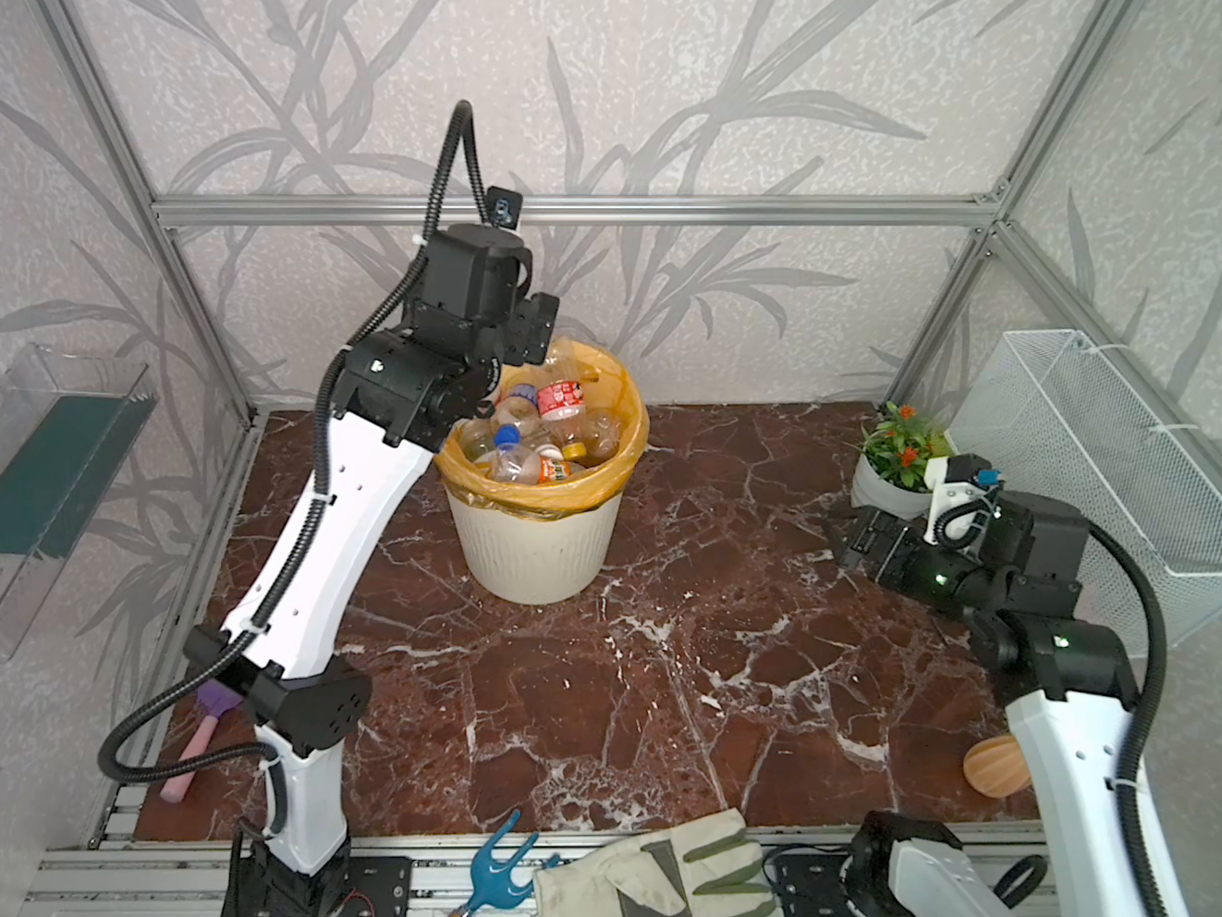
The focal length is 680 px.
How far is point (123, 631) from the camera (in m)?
0.93
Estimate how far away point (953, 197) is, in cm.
96.1
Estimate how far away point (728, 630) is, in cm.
95.8
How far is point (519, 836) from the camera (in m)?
0.79
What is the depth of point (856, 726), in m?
0.87
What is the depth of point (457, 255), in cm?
46.5
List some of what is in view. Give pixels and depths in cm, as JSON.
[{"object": "beige green work glove", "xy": [695, 895], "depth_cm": 74.0}]
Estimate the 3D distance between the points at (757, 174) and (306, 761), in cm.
90.4
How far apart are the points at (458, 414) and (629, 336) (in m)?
0.73
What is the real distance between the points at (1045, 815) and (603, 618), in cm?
57.0
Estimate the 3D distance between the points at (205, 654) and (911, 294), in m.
1.12
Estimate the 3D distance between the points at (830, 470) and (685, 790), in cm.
59.6
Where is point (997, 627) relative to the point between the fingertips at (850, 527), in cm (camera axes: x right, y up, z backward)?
0.8, -5.6, 22.6
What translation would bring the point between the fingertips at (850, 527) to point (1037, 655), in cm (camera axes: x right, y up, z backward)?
1.4, -6.8, 25.9
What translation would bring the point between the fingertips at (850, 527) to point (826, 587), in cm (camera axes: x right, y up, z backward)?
8.4, -11.1, -26.0
